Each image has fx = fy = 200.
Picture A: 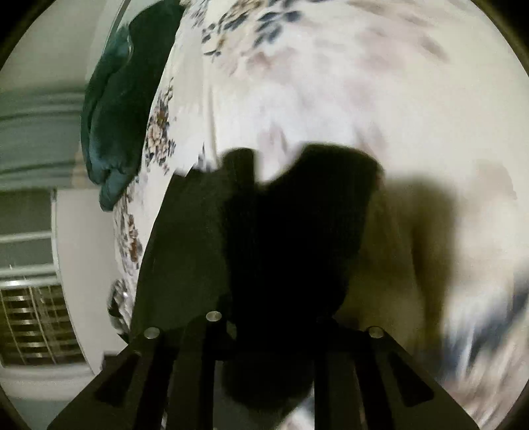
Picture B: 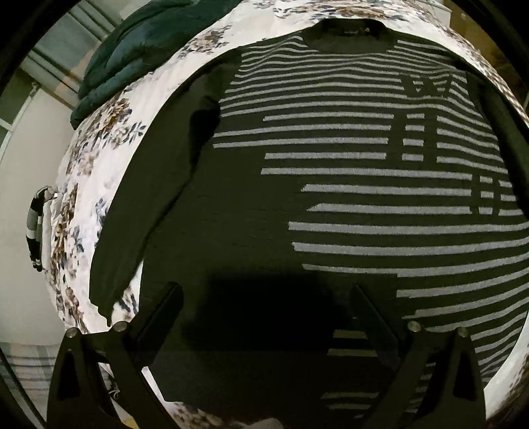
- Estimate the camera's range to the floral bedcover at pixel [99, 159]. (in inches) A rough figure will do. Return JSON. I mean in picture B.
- {"result_in": 15}
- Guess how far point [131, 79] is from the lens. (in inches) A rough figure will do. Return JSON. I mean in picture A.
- {"result_in": 14}
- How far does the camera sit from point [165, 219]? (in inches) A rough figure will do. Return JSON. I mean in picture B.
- {"result_in": 9}
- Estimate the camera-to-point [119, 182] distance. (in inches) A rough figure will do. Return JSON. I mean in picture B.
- {"result_in": 12}
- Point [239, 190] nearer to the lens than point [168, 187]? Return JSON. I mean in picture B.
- {"result": true}
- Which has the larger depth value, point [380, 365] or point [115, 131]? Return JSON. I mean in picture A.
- {"result": "point [115, 131]"}
